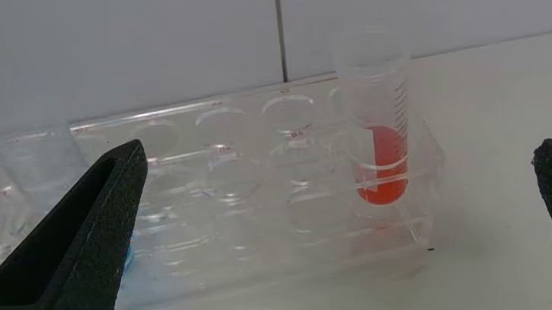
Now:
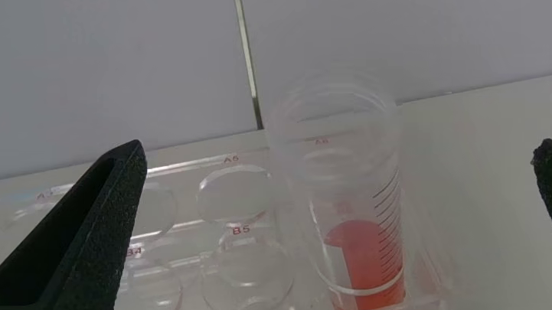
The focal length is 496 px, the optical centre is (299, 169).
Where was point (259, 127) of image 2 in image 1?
[284, 80]
